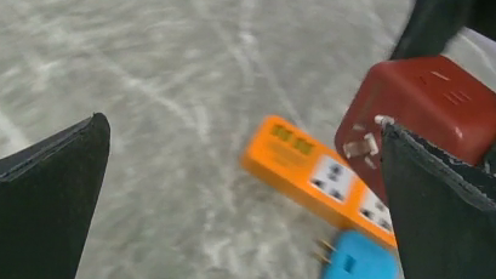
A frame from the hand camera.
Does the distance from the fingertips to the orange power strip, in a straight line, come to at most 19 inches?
yep
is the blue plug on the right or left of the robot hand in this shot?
right
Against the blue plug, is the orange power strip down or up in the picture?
up
